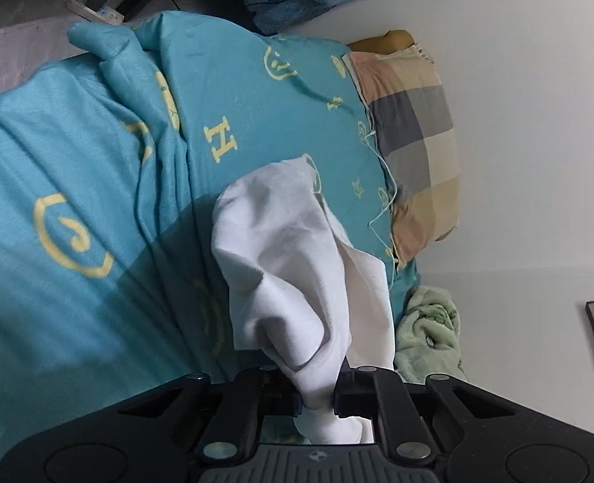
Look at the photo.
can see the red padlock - no
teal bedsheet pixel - column 72, row 179
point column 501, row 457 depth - 0.046 m
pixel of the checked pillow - column 412, row 144
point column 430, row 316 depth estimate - 0.958 m
